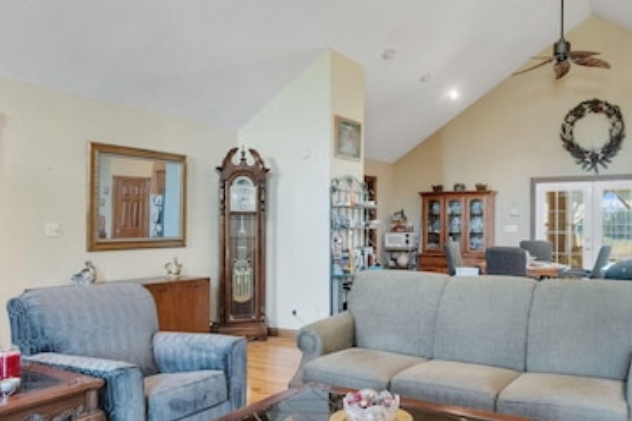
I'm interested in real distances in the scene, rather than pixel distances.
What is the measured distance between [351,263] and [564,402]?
3555 millimetres

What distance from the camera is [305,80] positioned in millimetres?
5915

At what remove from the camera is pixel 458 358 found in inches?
126

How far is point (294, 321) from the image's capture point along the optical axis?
236 inches

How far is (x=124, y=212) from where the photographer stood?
538 centimetres

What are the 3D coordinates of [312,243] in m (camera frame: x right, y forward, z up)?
(-0.02, 5.87, -0.36)

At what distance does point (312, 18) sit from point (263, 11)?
1.67 feet

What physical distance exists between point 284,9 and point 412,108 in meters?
3.35

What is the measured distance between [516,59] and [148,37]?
5.53 metres

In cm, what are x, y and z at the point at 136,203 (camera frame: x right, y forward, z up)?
(-166, 548, 6)

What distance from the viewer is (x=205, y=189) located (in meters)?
6.11

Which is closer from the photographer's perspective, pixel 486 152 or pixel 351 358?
pixel 351 358

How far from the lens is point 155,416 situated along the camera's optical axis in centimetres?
263

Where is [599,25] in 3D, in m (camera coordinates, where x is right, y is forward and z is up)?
(4.15, 7.66, 2.71)

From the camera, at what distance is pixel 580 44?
7.83 meters

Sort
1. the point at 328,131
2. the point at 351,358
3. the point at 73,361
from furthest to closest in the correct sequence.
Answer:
1. the point at 328,131
2. the point at 351,358
3. the point at 73,361

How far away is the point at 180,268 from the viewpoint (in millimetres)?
5786

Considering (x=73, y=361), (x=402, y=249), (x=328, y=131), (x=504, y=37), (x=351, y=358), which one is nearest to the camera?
(x=73, y=361)

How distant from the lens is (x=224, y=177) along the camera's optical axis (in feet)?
19.4

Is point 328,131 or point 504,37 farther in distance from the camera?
point 504,37

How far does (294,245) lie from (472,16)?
3.31 m

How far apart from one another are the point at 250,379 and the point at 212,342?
56.9 inches
